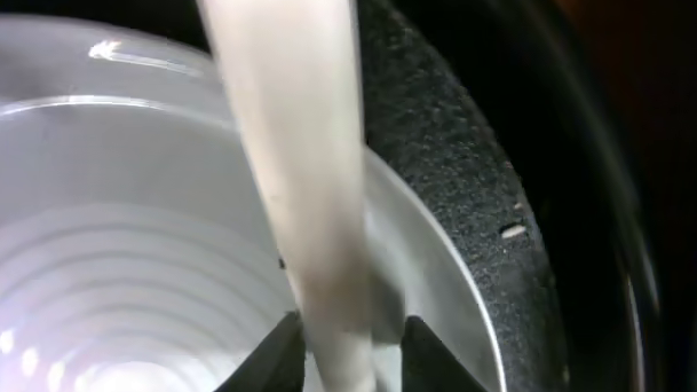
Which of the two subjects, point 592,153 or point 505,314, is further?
point 505,314

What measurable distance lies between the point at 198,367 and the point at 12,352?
4.9 centimetres

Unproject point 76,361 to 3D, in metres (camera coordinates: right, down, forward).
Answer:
(-0.074, 0.045, 0.099)

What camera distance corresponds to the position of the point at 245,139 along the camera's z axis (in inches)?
3.43

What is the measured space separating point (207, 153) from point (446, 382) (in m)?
0.069

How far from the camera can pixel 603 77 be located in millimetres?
93

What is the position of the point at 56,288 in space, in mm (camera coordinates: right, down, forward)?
(-75, 24, 94)

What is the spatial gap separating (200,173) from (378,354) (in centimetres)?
6.8

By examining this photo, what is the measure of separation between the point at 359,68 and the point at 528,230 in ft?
0.197

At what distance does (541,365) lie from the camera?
10.9 centimetres

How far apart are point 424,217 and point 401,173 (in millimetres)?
13

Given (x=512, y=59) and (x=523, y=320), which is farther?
(x=523, y=320)

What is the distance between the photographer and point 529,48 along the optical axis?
0.253 ft

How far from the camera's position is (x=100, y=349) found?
0.099 metres

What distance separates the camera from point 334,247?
95 millimetres

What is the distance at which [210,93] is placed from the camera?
83 millimetres

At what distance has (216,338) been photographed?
10.0cm

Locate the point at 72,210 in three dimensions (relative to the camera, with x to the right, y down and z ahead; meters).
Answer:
(-0.067, 0.003, 0.089)

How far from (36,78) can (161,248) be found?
0.151 feet

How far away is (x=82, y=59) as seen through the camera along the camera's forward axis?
78 millimetres
